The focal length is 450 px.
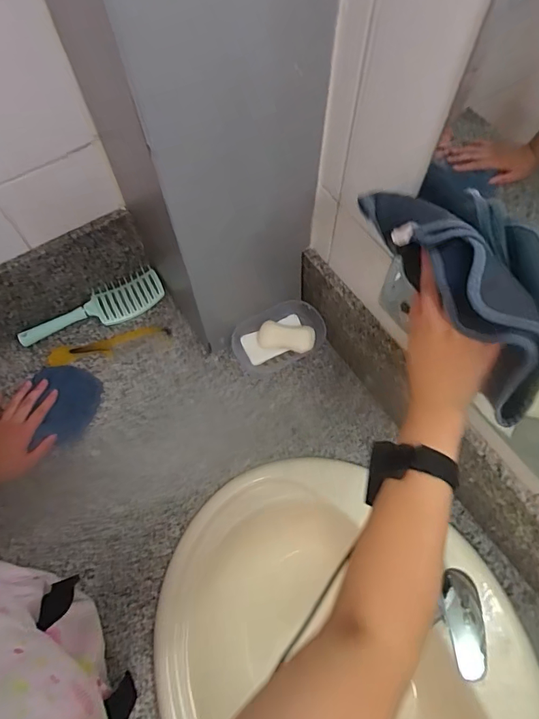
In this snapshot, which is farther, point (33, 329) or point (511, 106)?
point (511, 106)

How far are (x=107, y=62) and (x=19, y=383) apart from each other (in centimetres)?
49.0

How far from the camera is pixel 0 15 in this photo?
1.448 ft

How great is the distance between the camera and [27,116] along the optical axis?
52.8 centimetres

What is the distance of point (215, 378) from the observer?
74.0cm

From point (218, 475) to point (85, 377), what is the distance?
0.274 metres

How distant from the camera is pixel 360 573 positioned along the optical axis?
1.212 feet

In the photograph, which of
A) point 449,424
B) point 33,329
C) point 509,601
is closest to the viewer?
point 449,424

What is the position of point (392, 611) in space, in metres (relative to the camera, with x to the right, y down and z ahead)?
(0.092, 0.188, 0.333)

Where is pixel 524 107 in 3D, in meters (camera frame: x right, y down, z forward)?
(0.657, -0.650, 1.152)

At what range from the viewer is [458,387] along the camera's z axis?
1.394ft

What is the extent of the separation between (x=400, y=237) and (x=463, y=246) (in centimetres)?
5.6

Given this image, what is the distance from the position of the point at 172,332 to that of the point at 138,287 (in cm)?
11.7

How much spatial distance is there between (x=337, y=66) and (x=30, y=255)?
49.1cm

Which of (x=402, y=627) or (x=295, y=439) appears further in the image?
(x=295, y=439)

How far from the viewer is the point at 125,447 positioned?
693 mm

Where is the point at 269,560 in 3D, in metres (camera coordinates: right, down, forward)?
(0.001, 0.331, 0.734)

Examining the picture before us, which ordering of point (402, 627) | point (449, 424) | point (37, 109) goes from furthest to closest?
1. point (37, 109)
2. point (449, 424)
3. point (402, 627)

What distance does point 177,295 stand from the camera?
778mm

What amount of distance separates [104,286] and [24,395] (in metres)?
0.224

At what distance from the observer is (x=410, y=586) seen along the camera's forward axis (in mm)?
344

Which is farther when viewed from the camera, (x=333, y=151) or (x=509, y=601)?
(x=509, y=601)

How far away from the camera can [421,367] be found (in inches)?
17.42
